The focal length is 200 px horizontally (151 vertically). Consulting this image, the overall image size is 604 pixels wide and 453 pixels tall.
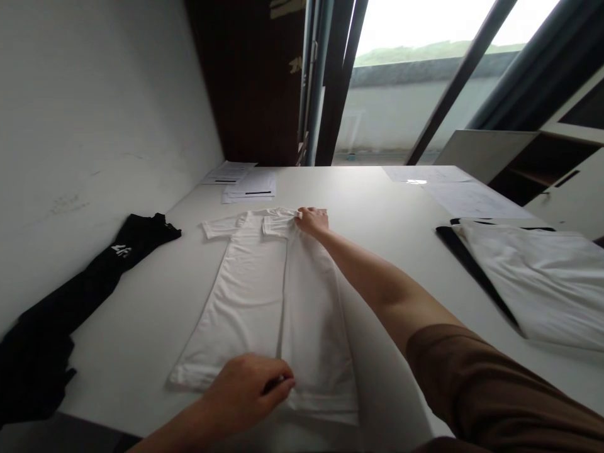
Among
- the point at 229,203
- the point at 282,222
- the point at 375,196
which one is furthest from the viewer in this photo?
the point at 375,196

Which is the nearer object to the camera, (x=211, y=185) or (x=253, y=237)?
(x=253, y=237)

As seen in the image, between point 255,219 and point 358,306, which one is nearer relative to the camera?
point 358,306

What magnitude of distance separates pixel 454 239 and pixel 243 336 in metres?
0.612

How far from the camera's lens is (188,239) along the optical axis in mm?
560

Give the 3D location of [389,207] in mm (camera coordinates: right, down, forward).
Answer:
(300, -90, 777)

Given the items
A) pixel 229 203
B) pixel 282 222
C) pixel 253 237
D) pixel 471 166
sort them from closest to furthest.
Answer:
pixel 253 237 < pixel 282 222 < pixel 229 203 < pixel 471 166

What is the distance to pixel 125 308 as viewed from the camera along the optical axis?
0.362 meters

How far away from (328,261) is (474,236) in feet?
1.226

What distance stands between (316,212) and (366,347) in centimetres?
40.4

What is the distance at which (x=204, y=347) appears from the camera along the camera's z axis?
330 millimetres

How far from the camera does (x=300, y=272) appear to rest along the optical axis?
18.93 inches

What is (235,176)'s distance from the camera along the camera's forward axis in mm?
931

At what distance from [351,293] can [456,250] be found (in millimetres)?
334

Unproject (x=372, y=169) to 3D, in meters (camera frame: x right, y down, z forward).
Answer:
(0.335, -0.374, 1.062)

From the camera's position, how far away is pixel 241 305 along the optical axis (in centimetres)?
40.1

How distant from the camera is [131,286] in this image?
0.409 meters

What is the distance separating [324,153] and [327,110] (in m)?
0.451

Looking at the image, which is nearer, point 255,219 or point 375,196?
point 255,219

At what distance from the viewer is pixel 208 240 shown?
0.554 metres

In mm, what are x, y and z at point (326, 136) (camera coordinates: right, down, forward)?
(211, -1091, 1875)

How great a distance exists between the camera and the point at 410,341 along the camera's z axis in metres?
0.256

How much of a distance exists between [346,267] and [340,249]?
1.82 inches
